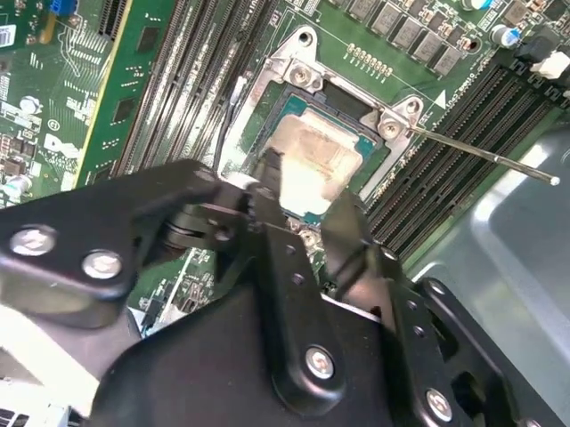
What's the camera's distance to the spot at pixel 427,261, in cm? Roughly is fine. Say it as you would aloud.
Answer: Twenty centimetres.
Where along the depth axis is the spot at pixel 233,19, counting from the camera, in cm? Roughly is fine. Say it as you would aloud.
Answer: Fourteen centimetres.
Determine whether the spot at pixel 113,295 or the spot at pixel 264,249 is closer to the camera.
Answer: The spot at pixel 113,295.
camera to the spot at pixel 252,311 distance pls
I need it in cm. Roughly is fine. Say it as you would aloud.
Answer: Seven centimetres.
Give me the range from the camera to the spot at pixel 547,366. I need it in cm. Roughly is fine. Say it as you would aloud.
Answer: Thirteen centimetres.
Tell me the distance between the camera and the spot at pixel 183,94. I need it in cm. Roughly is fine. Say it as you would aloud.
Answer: Fifteen centimetres.
